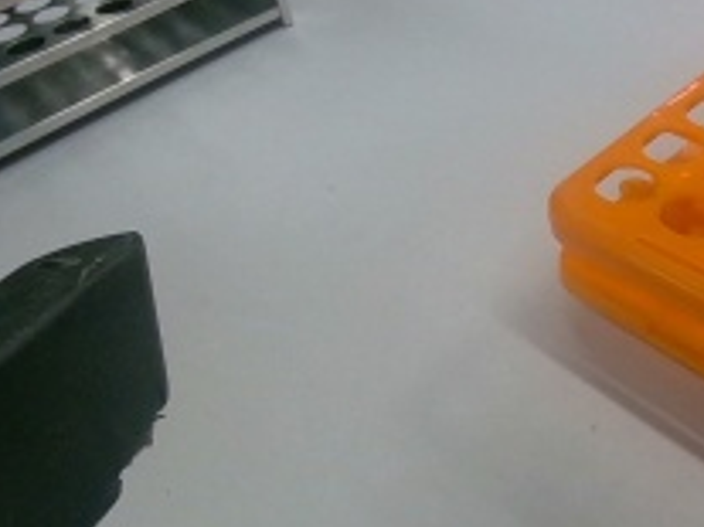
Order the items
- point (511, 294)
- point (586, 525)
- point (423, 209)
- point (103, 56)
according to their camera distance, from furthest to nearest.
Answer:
point (103, 56) → point (423, 209) → point (511, 294) → point (586, 525)

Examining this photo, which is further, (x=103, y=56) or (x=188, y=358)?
(x=103, y=56)

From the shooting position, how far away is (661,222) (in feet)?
0.613

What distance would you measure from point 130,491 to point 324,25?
291 millimetres

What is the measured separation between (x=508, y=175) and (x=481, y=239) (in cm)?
4.0

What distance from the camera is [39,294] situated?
7.8cm

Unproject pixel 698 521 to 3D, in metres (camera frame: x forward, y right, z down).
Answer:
(0.175, 0.087, 0.066)

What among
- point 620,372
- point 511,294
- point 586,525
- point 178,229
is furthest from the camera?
point 178,229

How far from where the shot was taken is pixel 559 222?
0.204m

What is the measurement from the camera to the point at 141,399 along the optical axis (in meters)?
0.088

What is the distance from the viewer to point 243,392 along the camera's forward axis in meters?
0.245

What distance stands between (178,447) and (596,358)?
13.0 cm

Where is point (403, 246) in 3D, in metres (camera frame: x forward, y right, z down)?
(0.278, 0.020, -0.006)

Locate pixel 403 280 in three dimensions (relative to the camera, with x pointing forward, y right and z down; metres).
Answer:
(0.265, 0.019, 0.006)

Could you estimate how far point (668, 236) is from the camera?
18.2cm

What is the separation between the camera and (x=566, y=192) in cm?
20.5

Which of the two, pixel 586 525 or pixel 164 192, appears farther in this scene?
pixel 164 192

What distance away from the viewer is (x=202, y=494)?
0.723 ft

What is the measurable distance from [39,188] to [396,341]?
20.5cm

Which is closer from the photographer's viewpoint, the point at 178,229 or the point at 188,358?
the point at 188,358

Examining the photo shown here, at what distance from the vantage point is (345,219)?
0.298 m

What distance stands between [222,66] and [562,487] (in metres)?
0.307

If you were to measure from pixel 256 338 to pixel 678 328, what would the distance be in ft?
0.458
